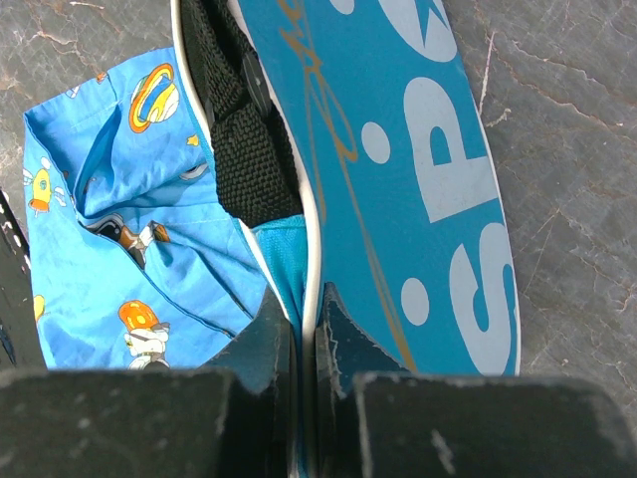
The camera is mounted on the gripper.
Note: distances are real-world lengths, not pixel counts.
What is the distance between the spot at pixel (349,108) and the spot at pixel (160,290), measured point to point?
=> Around 21.0cm, point to point.
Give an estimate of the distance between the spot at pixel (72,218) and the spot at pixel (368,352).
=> The distance is about 33.8cm.
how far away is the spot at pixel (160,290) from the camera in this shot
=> 31.3cm.
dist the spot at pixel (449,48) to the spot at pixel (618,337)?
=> I get 21.6cm.
